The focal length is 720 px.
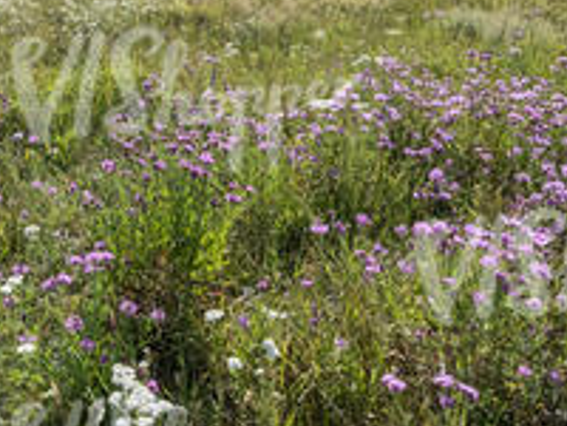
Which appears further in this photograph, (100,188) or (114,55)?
(114,55)

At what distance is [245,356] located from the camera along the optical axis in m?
2.77

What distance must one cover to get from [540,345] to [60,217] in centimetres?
211

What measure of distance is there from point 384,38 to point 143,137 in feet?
14.8

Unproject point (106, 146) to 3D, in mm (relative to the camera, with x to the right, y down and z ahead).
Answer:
(-1232, -458, 4826)

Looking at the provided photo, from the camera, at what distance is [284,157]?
4.28 meters

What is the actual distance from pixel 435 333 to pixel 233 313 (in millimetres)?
755

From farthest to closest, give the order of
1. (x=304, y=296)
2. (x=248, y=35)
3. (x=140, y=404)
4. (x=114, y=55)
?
(x=248, y=35) → (x=114, y=55) → (x=304, y=296) → (x=140, y=404)

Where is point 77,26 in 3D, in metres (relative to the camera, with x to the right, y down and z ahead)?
(-2.42, -2.19, 8.03)

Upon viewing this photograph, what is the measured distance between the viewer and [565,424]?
2.62 metres

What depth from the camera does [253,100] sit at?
548 centimetres

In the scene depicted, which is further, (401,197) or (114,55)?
(114,55)

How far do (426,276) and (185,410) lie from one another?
1.14 m

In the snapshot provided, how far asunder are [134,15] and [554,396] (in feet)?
24.1

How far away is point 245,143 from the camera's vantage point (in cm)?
423

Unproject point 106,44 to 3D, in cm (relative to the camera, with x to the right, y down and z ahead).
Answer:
(-192, -183, 747)

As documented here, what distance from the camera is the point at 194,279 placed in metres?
3.03

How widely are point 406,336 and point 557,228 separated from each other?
1314mm

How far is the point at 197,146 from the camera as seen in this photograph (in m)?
4.08

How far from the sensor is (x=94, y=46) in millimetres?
7235

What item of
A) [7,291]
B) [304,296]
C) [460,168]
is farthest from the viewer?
[460,168]

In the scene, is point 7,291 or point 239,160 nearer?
point 7,291

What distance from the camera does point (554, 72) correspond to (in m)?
6.47
